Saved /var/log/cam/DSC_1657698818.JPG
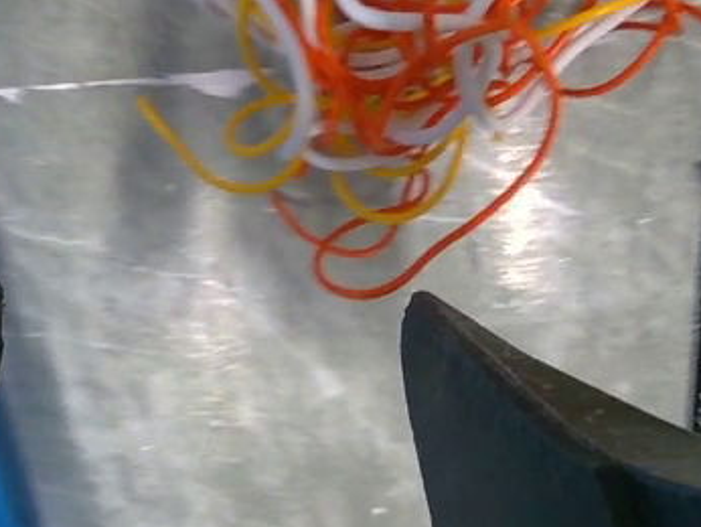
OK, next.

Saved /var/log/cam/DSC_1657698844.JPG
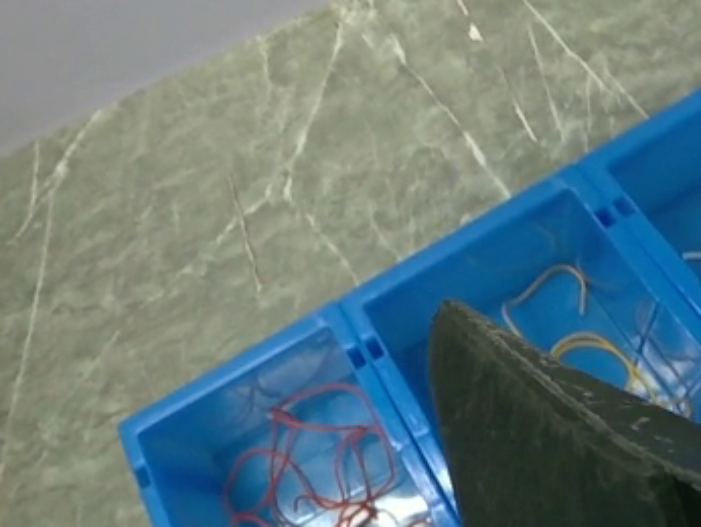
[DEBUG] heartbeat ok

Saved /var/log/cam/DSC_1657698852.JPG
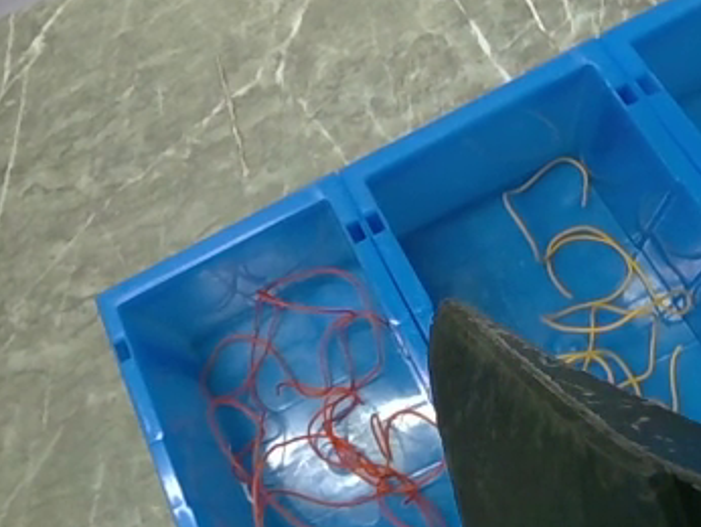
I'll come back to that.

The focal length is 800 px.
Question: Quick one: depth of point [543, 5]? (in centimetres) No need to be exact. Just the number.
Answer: 56

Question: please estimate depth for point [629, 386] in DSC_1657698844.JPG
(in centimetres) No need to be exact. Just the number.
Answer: 52

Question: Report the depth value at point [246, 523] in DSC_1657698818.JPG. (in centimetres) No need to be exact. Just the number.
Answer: 23

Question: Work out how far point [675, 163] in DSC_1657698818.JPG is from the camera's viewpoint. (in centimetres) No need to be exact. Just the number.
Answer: 20

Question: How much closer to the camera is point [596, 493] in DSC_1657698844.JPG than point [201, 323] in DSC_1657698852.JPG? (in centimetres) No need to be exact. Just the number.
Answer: 42

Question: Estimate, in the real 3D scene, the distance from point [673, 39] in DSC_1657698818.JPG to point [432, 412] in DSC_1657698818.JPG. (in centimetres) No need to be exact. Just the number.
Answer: 11

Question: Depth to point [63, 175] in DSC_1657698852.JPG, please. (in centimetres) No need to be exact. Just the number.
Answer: 59

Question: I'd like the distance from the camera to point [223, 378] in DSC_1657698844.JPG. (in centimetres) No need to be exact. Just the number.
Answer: 46

